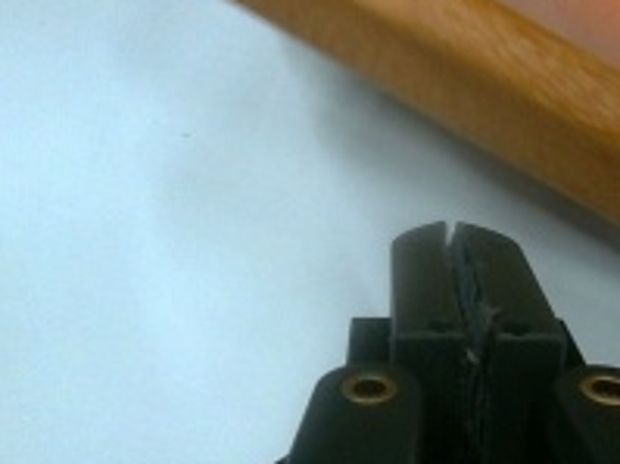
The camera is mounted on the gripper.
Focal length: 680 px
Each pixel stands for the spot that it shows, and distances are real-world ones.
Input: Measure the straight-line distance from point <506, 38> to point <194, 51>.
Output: ~9.1 cm
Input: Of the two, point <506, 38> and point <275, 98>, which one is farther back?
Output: Point <275, 98>
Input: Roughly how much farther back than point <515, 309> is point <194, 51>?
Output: ~9.5 cm
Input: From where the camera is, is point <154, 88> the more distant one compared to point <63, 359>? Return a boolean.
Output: True
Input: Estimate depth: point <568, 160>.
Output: ~11.0 cm
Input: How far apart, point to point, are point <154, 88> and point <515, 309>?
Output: ~11.8 cm
